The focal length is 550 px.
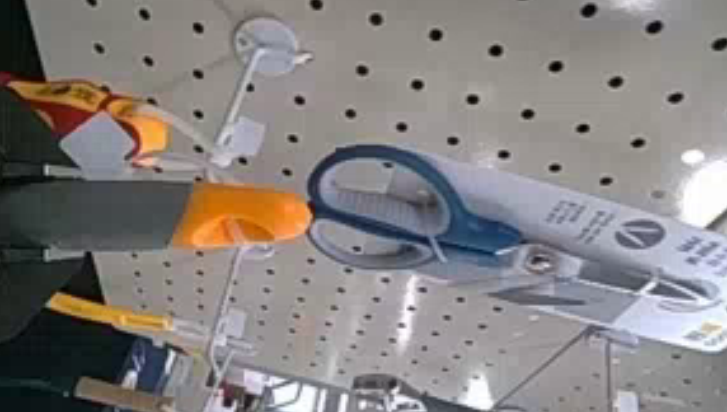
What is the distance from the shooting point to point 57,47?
11.72 inches

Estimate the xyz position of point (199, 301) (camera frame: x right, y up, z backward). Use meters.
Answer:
(-0.148, -0.086, -0.483)

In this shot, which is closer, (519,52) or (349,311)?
(519,52)

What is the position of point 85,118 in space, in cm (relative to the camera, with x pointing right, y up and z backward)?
(-10.9, 3.5, -20.7)

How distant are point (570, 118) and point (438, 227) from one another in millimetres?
110

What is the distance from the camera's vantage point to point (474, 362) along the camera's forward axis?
19.27 inches

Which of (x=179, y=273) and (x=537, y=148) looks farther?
(x=179, y=273)

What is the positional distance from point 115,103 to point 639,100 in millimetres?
238

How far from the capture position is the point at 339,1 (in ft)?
0.844

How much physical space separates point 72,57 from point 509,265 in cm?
26.0

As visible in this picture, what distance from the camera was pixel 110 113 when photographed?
210mm

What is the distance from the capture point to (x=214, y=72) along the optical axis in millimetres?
296

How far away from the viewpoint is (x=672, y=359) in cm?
44.2

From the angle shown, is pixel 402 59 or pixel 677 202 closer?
pixel 402 59

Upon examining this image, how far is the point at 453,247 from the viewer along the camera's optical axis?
0.764 feet

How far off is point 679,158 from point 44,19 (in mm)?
343

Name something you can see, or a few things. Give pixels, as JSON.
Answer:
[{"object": "handle", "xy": [72, 214]}]

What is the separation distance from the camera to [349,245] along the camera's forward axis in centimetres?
39.3
